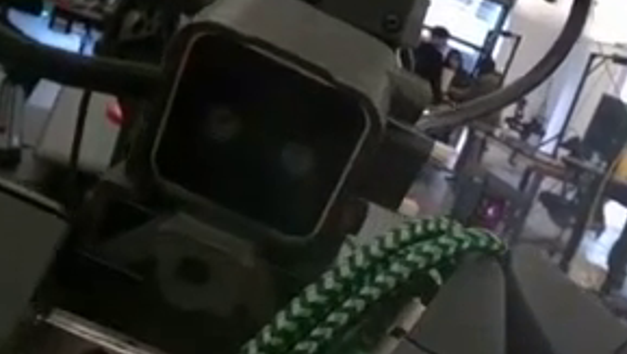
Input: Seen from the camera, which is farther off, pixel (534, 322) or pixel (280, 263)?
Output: pixel (280, 263)
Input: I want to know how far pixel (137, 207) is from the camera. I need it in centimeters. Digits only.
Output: 16.7
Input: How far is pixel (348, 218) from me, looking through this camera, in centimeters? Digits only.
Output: 16.9
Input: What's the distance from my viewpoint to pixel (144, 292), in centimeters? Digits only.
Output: 16.1
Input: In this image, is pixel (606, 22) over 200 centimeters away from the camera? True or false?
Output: True.
